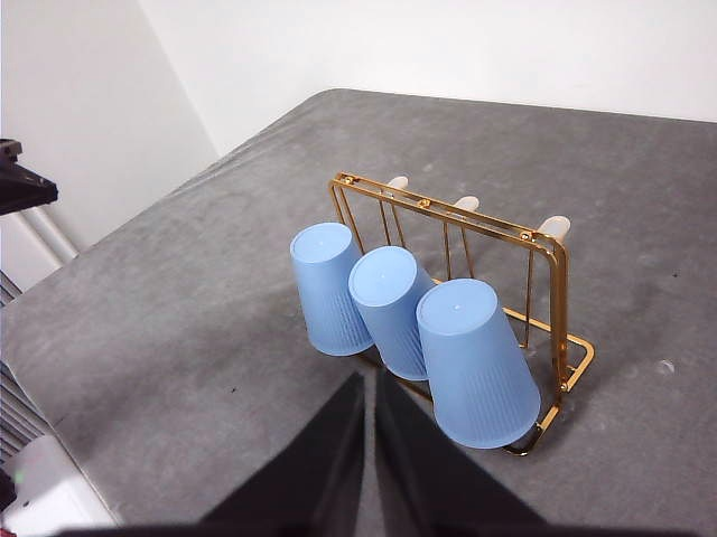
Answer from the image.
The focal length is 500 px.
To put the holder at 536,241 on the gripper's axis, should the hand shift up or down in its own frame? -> down
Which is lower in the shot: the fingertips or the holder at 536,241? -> the fingertips
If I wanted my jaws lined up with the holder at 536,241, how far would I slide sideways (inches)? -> 4.4 to the right
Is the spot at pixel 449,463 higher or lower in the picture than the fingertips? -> lower
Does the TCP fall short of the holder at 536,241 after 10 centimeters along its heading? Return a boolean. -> true
